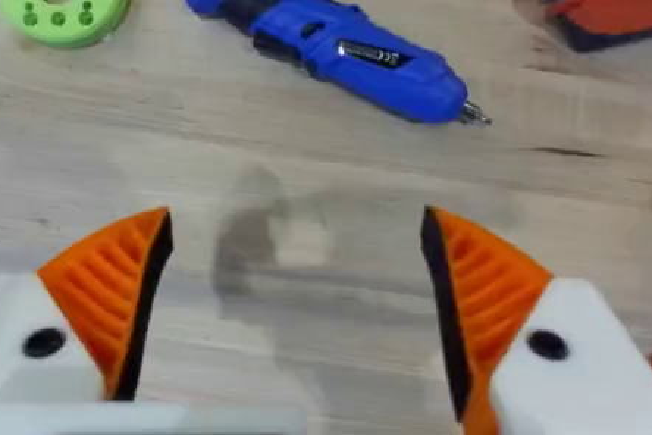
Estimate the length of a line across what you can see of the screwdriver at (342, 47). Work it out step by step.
Physical span: about 5.2 cm
Opposite edges: (329, 79), (360, 9)
Span in pixels = sqrt((360 - 329)^2 + (79 - 9)^2) = 77 px
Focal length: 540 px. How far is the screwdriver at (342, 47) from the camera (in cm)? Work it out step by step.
Depth = focal length * physical span / span in pixels = 540 * 5.2 / 77 = 36.5 cm
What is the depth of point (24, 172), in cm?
38.9
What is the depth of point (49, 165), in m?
0.390
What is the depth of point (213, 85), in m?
0.396
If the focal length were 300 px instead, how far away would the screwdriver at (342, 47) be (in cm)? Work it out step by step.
Depth = focal length * physical span / span in pixels = 300 * 5.2 / 77 = 20.3 cm
